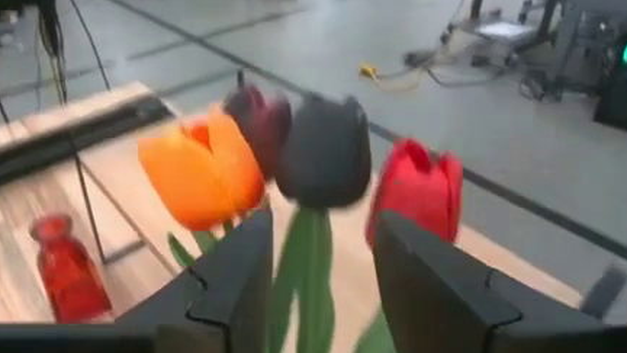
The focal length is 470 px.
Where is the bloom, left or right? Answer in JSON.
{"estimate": "right"}
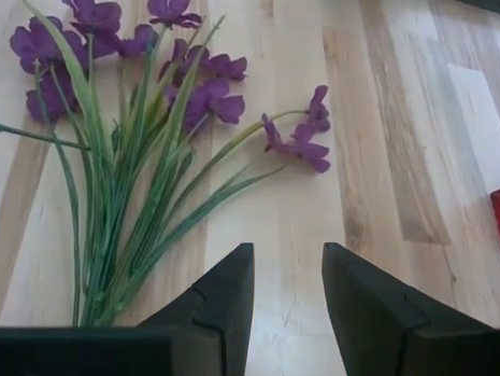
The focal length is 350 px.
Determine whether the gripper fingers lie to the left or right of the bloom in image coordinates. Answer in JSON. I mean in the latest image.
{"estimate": "right"}
